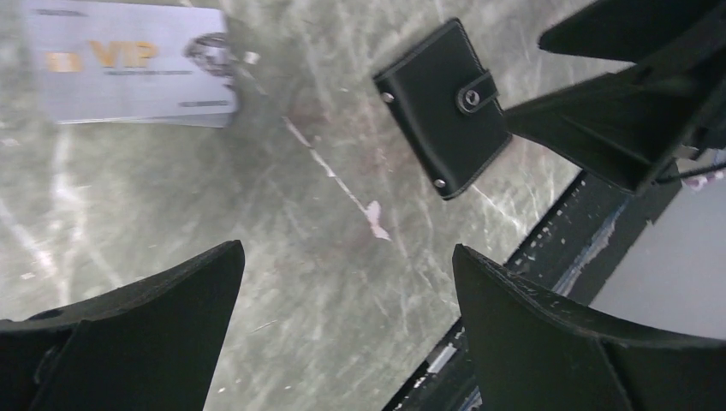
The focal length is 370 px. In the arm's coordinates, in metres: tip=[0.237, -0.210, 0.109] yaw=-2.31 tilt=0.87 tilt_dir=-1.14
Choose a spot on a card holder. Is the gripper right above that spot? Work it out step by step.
Card holder: at (437, 87)
Spot straight below the gripper: (287, 219)
Error right in the picture: about 0.100 m
Error up in the picture: about 0.090 m
Picture right, in the arm's axes = (cos(yaw), sin(yaw)) = (cos(-2.31), sin(-2.31)) = (-0.674, -0.739)
Picture up, in the arm's axes = (-sin(yaw), cos(yaw)) = (0.739, -0.674)
Move = error right * picture right + error up * picture up = 0.100 * (-0.674, -0.739) + 0.090 * (0.739, -0.674) = (-0.001, -0.135) m
Goal = tip + move = (0.237, -0.210) + (-0.001, -0.135) = (0.236, -0.345) m
Distance to move = sqrt((-0.001)^2 + (-0.135)^2) = 0.135 m
Lined up (within 0.02 m)? 0.135 >= 0.02, so no
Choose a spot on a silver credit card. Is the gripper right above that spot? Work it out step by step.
Silver credit card: at (132, 59)
Spot straight below the gripper: (287, 219)
Error right in the picture: about -0.082 m
Error up in the picture: about 0.087 m
Picture right, in the arm's axes = (cos(yaw), sin(yaw)) = (cos(-2.31), sin(-2.31)) = (-0.674, -0.739)
Picture up, in the arm's axes = (-sin(yaw), cos(yaw)) = (0.739, -0.674)
Move = error right * picture right + error up * picture up = -0.082 * (-0.674, -0.739) + 0.087 * (0.739, -0.674) = (0.120, 0.002) m
Goal = tip + move = (0.237, -0.210) + (0.120, 0.002) = (0.357, -0.208) m
Distance to move = sqrt(0.120^2 + 0.002^2) = 0.120 m
Lined up (within 0.02 m)? 0.120 >= 0.02, so no
